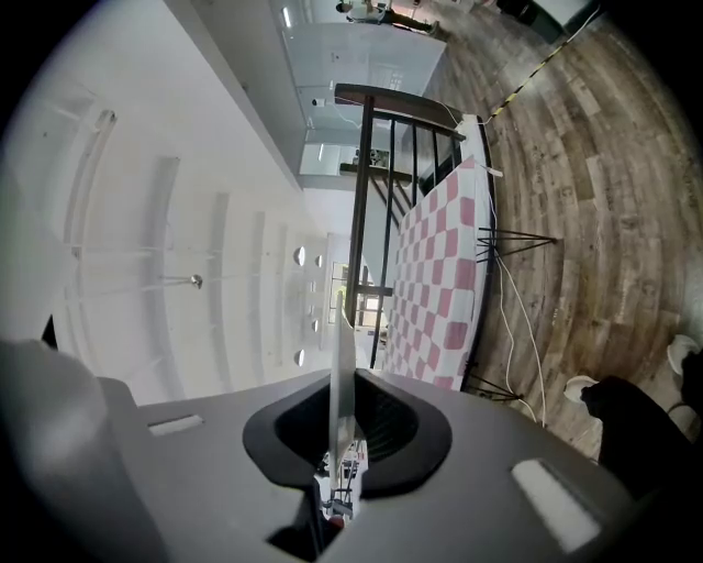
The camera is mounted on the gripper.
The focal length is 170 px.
Depth order question: does the checked cloth seen at <439, 308> come after pixel <430, 186> going away from the camera?
1) Yes 2) No
-> 2
Determine whether pixel <375, 188> is positioned at a distance of less than 400 cm from the camera.
1) No 2) Yes
-> 2
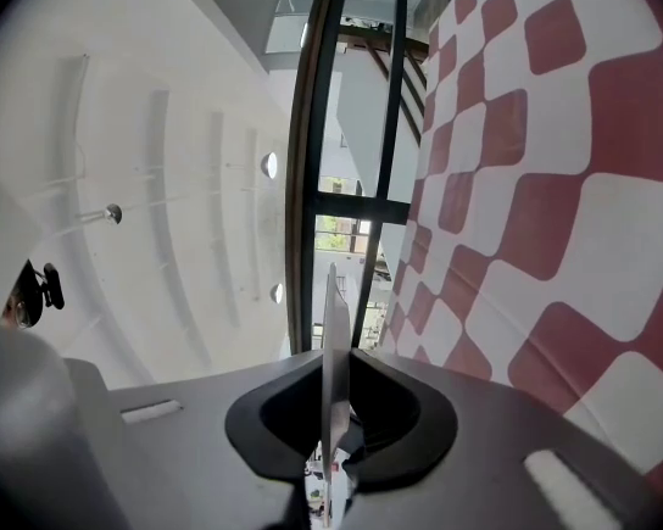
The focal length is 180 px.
Depth order question: does pixel <295, 271> come after pixel <438, 297> going away from the camera?
1) No 2) Yes
-> 2
Determine whether pixel <407, 129> is positioned at a distance of less than 70 cm from the camera.
1) Yes 2) No
-> 2
